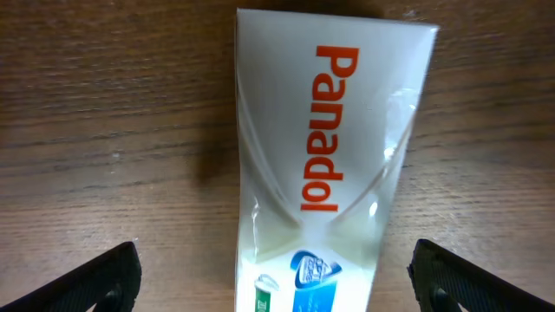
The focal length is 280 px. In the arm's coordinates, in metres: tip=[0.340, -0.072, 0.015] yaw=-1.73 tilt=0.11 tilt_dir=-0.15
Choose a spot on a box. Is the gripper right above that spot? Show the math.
Box: at (334, 147)
Spot straight below the gripper: (275, 256)
Offset right in the picture ≈ 0.017 m
Offset up in the picture ≈ 0.040 m
Picture right, in the arm's axes = (cos(yaw), sin(yaw)) = (cos(-1.73), sin(-1.73)) = (-0.159, -0.987)
Picture up, in the arm's axes = (-sin(yaw), cos(yaw)) = (0.987, -0.159)
Move = offset right × picture right + offset up × picture up = 0.017 × (-0.159, -0.987) + 0.040 × (0.987, -0.159) = (0.037, -0.023) m
Target = tip + move = (0.340, -0.072) + (0.037, -0.023) = (0.377, -0.095) m
Length of the move = √(0.037² + (-0.023)²) = 0.044 m
Lined up (within 0.02 m)? 0.044 ≥ 0.02, so no
